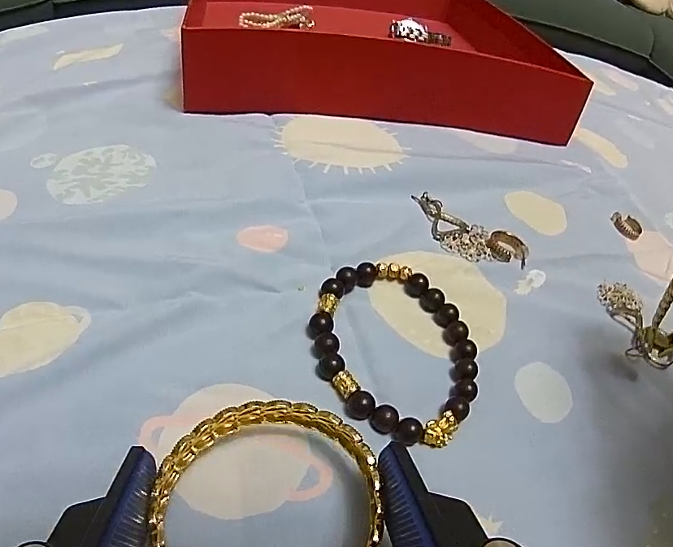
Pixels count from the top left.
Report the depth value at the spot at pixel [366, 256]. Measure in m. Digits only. 0.192
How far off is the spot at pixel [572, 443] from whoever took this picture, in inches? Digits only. 5.8
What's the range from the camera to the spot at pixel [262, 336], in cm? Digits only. 15.8
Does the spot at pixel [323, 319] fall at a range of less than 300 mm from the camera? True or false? true
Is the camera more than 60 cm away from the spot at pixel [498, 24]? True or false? false
